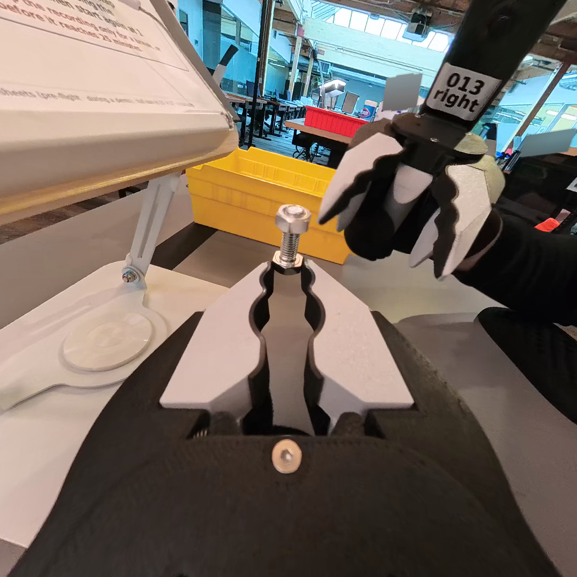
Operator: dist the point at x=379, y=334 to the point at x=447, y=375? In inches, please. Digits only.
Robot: 9.7
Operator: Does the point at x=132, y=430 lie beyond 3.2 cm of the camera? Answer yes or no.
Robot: yes
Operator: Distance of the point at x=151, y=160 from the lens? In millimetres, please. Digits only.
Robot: 127
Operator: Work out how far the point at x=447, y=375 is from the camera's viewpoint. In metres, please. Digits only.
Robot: 0.268
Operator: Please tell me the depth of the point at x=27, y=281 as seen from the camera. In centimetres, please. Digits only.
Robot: 24.8
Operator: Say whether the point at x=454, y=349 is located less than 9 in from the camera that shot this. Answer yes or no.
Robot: no
